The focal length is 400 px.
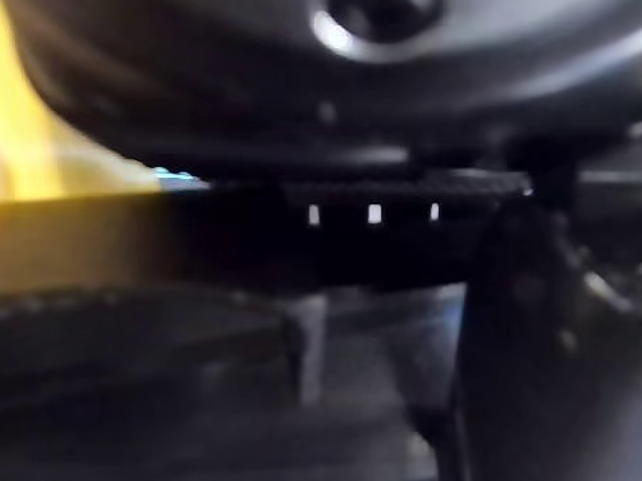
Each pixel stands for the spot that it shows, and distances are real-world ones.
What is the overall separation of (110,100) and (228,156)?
0.57 inches

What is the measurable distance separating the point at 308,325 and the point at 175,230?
0.027 meters

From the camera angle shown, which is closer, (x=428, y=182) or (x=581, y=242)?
(x=581, y=242)

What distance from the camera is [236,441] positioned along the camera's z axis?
81mm

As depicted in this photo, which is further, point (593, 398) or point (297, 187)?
point (297, 187)

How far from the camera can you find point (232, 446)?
8.1 centimetres

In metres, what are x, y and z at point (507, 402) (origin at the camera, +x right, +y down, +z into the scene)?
(0.028, 0.024, 0.055)

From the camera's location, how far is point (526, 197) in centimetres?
5.4

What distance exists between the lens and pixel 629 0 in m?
0.038

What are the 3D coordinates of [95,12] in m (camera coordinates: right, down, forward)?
(-0.023, -0.023, 0.047)

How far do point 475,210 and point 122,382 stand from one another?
0.226 feet

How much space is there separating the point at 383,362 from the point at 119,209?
5.3 cm

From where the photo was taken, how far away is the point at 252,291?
0.064 metres

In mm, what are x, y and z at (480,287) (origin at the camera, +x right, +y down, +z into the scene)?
(25, 7, 60)

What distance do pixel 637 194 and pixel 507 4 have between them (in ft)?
0.092

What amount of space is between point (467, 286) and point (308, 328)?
0.027 metres

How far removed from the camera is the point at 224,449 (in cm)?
8.2

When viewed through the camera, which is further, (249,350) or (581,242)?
(249,350)

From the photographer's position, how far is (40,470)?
0.086 metres

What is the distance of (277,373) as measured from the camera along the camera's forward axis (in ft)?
0.236

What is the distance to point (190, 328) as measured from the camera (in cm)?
6.7
